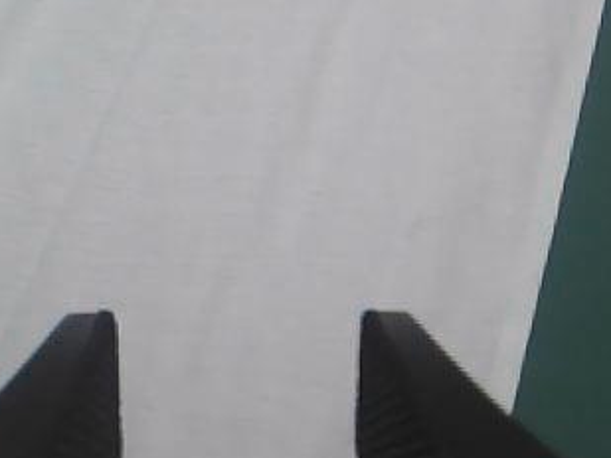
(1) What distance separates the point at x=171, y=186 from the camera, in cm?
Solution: approximately 34.1 centimetres
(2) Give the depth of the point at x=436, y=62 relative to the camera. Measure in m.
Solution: approximately 0.352 metres
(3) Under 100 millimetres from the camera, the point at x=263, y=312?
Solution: no
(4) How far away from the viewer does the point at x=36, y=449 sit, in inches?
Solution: approximately 3.4 inches
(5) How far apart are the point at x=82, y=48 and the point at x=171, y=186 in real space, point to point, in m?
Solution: approximately 0.069 metres
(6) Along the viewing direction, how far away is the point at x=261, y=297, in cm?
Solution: approximately 32.5 centimetres
